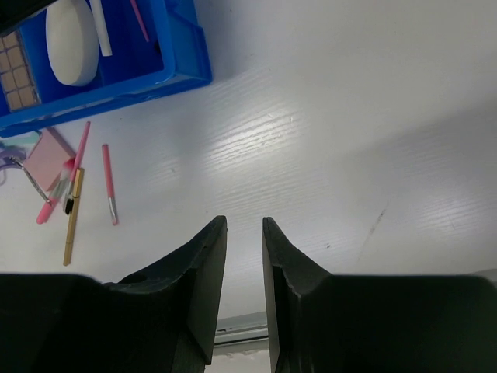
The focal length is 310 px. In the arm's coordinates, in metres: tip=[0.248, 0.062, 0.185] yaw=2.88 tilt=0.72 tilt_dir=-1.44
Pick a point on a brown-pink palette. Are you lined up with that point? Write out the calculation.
Brown-pink palette: at (15, 70)
Where the gripper would land if it went straight down: (306, 168)
Error right in the image ≈ -0.311 m
Error up in the image ≈ 0.103 m
Image right, in the arm's axes = (cos(yaw), sin(yaw)) = (cos(2.88), sin(2.88)) = (-0.966, 0.259)
Image up, in the arm's axes = (-sin(yaw), cos(yaw)) = (-0.259, -0.966)
Move = error right × image right + error up × image up = -0.311 × (-0.966, 0.259) + 0.103 × (-0.259, -0.966) = (0.274, -0.180) m
Target = tip + move = (0.248, 0.062) + (0.274, -0.180) = (0.522, -0.118) m
Length of the move = √(0.274² + (-0.180)²) = 0.328 m
Lined up (within 0.02 m)? 0.328 ≥ 0.02, so no
